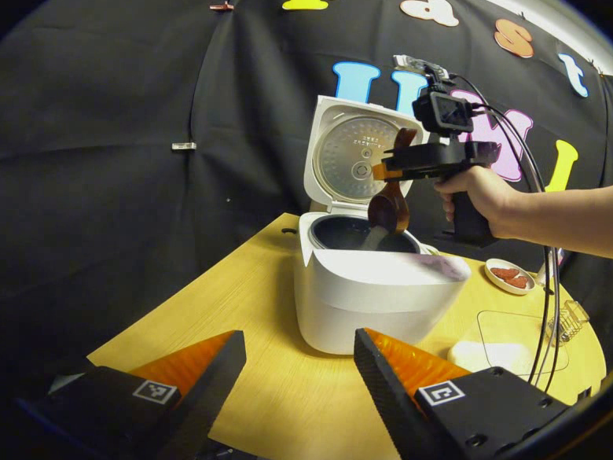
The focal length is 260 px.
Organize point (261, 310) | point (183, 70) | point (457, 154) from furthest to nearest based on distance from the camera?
point (183, 70) > point (261, 310) > point (457, 154)

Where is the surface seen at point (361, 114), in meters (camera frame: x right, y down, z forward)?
(0.104, -0.244, 0.417)

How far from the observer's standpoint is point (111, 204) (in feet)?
1.958

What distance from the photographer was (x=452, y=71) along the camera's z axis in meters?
0.598

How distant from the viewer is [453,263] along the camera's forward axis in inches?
12.11

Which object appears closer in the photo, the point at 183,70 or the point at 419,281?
the point at 419,281

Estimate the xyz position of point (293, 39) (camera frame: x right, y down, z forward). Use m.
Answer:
(-0.038, -0.796, 0.674)

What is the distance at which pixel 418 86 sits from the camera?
665 mm

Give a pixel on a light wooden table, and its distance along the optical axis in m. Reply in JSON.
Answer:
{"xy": [264, 403], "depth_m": 0.237}

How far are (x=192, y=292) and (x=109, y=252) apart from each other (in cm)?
47.7

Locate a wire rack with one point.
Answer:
(568, 318)

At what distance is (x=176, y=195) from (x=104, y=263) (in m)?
0.394

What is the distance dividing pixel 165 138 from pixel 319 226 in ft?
2.142

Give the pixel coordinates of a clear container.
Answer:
(504, 337)

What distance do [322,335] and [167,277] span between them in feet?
2.734

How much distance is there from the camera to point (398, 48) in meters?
0.618

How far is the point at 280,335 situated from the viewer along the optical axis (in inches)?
14.39

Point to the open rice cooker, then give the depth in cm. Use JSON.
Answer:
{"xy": [374, 286], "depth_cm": 27.2}

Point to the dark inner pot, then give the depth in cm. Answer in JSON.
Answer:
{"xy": [354, 233], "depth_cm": 54.0}

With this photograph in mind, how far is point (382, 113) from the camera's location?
414 mm

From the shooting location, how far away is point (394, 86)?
2.260 feet

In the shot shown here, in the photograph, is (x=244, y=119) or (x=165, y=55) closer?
(x=165, y=55)
